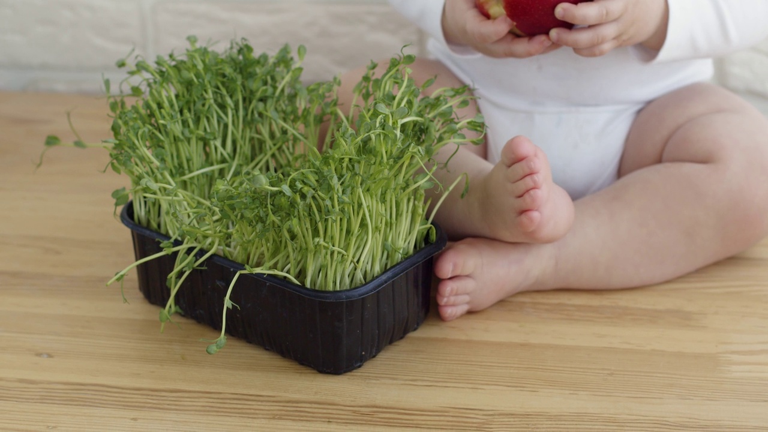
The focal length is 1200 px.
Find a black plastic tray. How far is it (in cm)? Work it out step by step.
Pixel: (296, 306)
Edge pixels: (139, 283), (422, 320)
Size in the image = sqrt((422 - 139)^2 + (320 - 283)^2) = 285 px
Physical size ≈ 21.6 cm
Depth = focal length * physical size / size in the image = 1200 * 21.6 / 285 = 90.9 cm
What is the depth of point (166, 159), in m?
0.970
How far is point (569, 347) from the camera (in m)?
0.945
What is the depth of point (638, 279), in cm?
102.8
